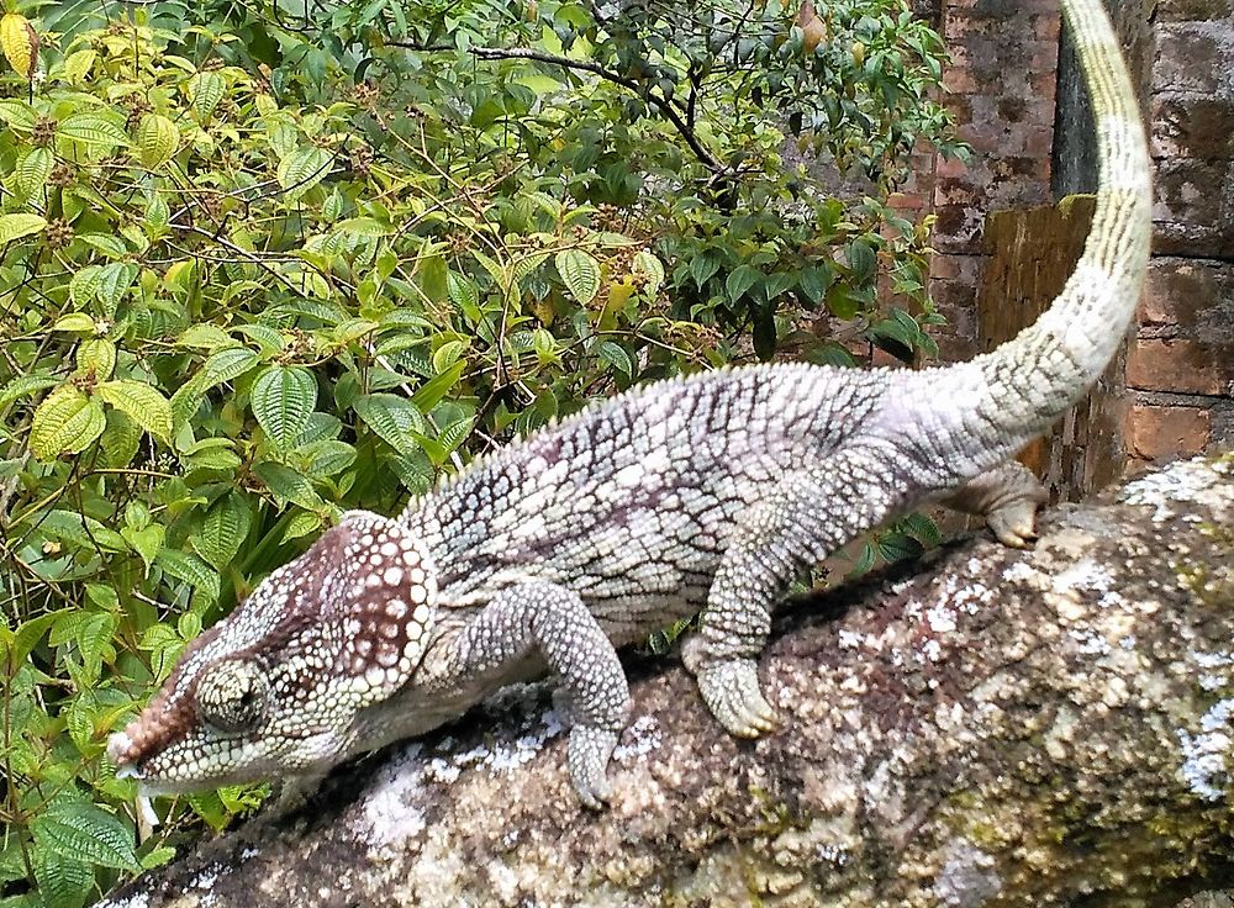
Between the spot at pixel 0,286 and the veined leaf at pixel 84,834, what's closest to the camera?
the veined leaf at pixel 84,834
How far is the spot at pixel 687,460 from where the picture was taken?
around 43.2 centimeters
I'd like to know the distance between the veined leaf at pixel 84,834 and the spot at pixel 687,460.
around 20.0 centimeters
